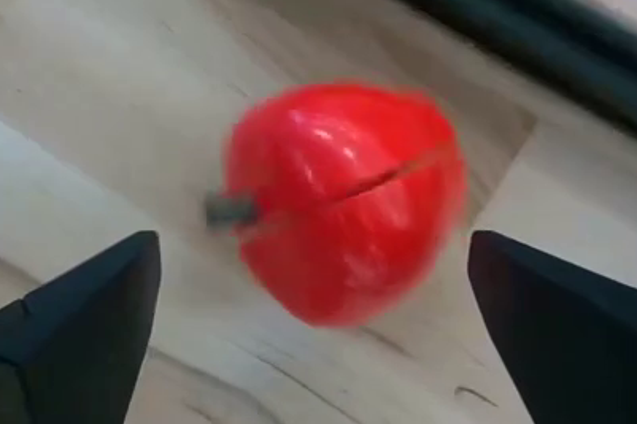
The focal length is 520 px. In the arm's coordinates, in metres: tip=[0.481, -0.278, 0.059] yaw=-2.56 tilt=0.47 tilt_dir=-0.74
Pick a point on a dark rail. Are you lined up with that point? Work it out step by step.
Dark rail: pixel (521, 32)
Where the gripper would land: (330, 249)
Offset right in the image: about 0.054 m
Offset up in the image: about 0.060 m
Image right, in the arm's axes = (cos(yaw), sin(yaw)) = (cos(-2.56), sin(-2.56)) = (-0.836, -0.549)
Image up, in the arm's axes = (-sin(yaw), cos(yaw)) = (0.549, -0.836)
Move = offset right * image right + offset up * image up = 0.054 * (-0.836, -0.549) + 0.060 * (0.549, -0.836) = (-0.012, -0.080) m
Goal = tip + move = (0.481, -0.278) + (-0.012, -0.080) = (0.469, -0.358) m
Distance to move = sqrt((-0.012)^2 + (-0.080)^2) = 0.081 m
Lined up (within 0.02 m)? 0.081 >= 0.02, so no
